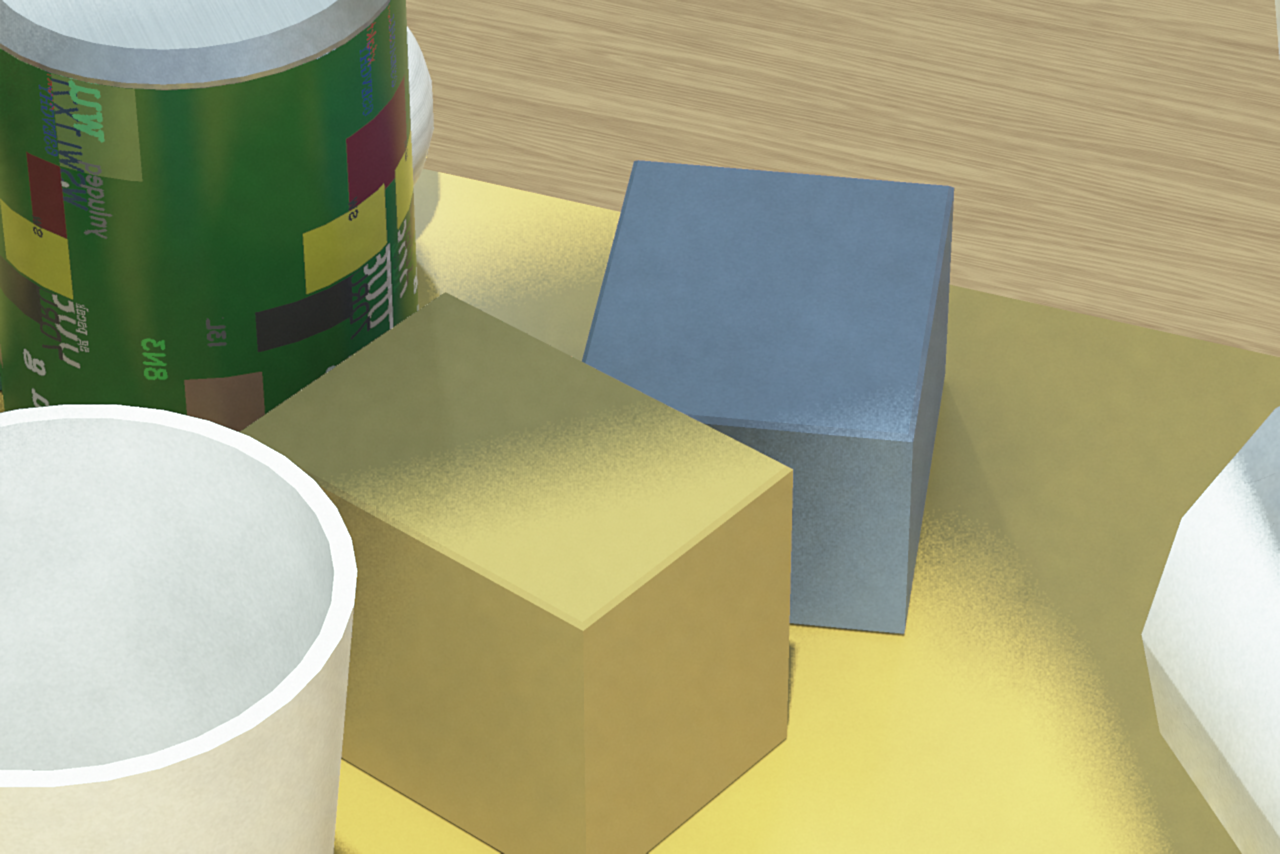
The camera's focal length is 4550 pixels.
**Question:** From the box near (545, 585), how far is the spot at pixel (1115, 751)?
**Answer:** My estimate is 11 centimeters.

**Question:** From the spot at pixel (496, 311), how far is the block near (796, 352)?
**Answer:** My estimate is 10 centimeters.

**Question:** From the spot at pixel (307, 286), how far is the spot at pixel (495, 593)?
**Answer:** My estimate is 8 centimeters.

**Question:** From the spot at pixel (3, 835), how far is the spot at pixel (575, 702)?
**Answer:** My estimate is 14 centimeters.

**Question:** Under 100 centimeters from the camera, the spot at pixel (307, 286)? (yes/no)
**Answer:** Yes.

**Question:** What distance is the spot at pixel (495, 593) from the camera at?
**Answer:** That's 70 centimeters.

